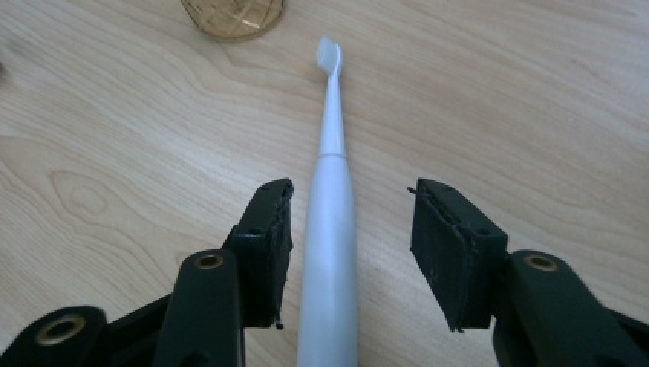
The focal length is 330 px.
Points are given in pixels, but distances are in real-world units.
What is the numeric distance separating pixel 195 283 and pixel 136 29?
0.246 meters

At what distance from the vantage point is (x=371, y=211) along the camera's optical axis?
175 millimetres

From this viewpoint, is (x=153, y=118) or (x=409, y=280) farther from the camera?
(x=153, y=118)

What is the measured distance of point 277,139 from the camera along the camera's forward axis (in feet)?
0.642

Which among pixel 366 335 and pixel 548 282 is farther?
pixel 366 335

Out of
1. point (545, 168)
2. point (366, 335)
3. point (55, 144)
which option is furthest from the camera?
point (55, 144)

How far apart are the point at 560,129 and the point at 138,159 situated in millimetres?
245

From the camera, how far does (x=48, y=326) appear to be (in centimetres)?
5.4

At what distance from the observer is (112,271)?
170 millimetres

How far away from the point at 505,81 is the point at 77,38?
11.61 inches

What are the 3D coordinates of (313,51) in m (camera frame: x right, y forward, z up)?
(-0.007, 0.221, 0.088)

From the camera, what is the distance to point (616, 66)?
0.666ft

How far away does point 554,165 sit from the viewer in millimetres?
179

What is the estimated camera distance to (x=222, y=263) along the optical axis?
6.8 cm

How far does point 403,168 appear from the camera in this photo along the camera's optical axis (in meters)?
0.184

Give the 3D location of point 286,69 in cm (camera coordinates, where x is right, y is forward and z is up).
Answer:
(-2.4, 21.6, 7.4)

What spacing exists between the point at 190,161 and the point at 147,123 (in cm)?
4.2

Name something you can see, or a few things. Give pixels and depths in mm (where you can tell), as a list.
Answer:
- white electric toothbrush [329, 230]: 158 mm
- amber glass cup [230, 16]
